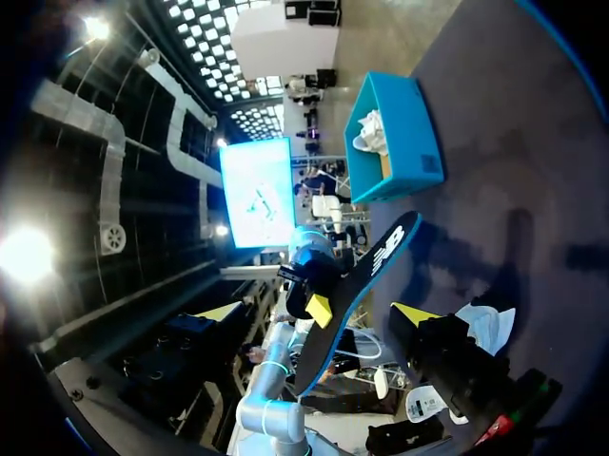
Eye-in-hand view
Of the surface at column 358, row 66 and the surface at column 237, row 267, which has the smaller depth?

surface at column 358, row 66

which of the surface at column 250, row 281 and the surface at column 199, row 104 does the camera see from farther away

surface at column 250, row 281

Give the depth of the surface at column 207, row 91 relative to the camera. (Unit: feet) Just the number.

15.9

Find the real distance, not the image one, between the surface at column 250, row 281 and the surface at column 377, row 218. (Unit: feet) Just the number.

22.1

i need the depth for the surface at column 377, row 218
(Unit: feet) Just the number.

2.9

